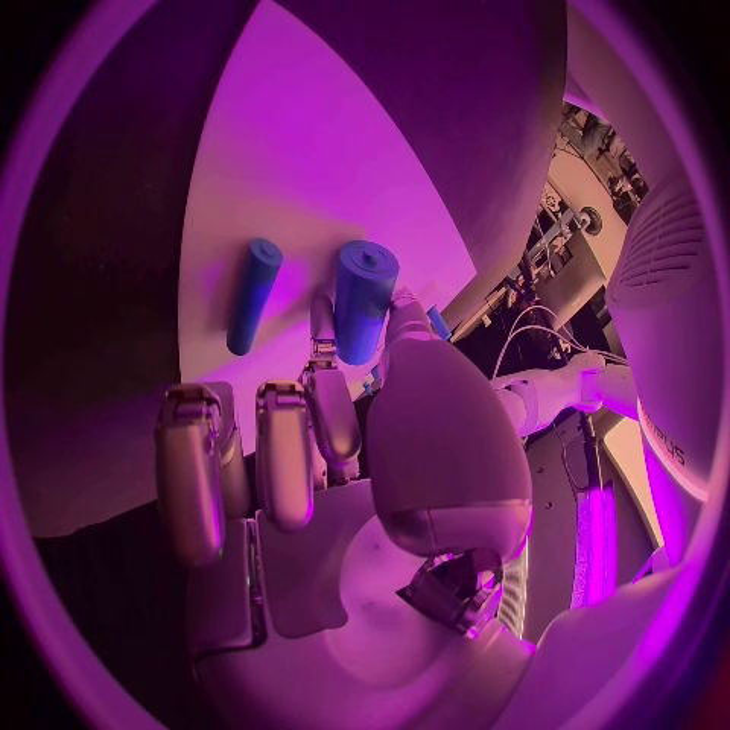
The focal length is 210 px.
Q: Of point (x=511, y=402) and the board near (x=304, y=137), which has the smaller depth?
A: the board near (x=304, y=137)
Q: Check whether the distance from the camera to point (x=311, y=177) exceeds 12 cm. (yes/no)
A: no
